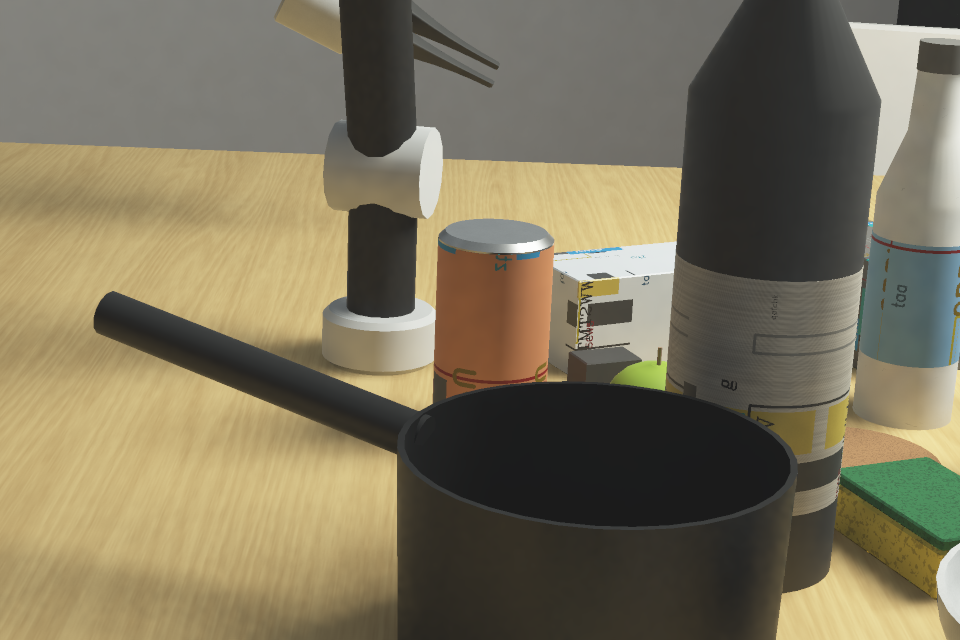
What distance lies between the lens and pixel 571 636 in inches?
26.22

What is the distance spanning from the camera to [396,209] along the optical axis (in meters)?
1.077

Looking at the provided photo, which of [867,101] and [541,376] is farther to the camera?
[541,376]

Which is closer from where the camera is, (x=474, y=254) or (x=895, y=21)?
(x=474, y=254)

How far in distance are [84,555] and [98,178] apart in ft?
2.703

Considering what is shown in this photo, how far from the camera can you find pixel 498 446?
2.646ft

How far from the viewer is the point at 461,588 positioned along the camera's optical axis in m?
0.682

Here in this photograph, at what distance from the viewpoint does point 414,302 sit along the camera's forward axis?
111.7cm

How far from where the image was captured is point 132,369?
3.574ft

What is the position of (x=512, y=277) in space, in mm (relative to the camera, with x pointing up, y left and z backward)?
(23, -18, -947)

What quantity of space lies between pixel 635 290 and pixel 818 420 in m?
0.322

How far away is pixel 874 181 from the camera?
1.723 metres

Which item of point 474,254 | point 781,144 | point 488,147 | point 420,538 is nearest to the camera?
point 420,538

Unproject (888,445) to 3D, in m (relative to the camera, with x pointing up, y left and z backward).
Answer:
(-0.073, -0.239, -1.003)

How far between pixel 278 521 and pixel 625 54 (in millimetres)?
4085

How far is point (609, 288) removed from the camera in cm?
109.8

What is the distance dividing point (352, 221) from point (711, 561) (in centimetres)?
48.3
